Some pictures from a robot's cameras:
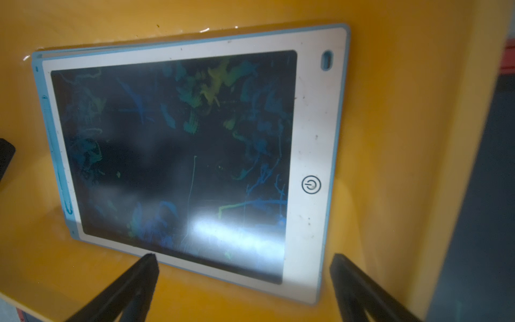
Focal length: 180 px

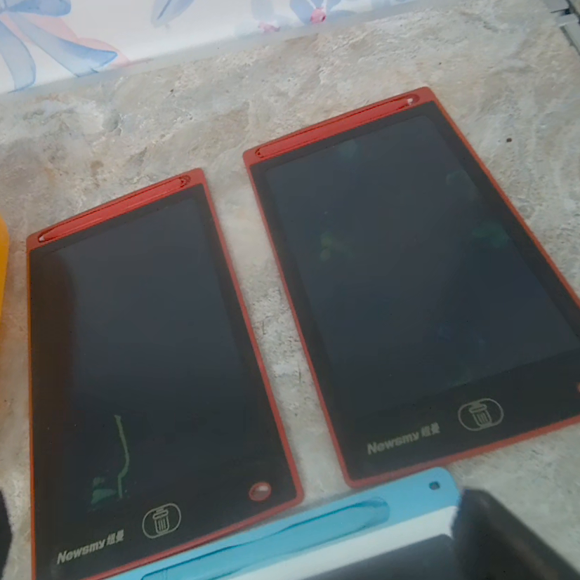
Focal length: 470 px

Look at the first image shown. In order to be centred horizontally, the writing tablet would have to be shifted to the right.
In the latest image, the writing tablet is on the left.
